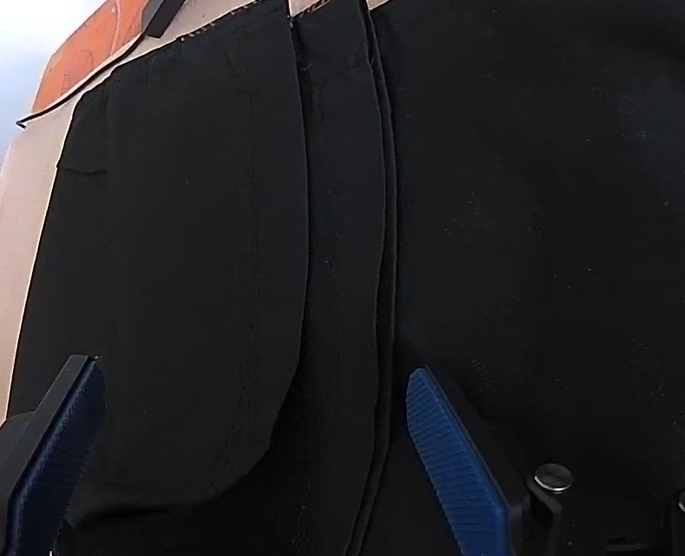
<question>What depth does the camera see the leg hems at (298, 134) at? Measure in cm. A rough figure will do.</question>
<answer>15 centimeters</answer>
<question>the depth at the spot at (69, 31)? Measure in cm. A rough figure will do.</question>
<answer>41 centimeters</answer>
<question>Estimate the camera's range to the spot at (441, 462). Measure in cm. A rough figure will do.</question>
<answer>10 centimeters</answer>
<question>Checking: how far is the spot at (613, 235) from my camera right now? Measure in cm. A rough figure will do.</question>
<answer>10 centimeters</answer>
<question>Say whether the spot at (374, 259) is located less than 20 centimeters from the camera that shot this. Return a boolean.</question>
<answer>True</answer>
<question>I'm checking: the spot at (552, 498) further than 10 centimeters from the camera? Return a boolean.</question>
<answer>False</answer>
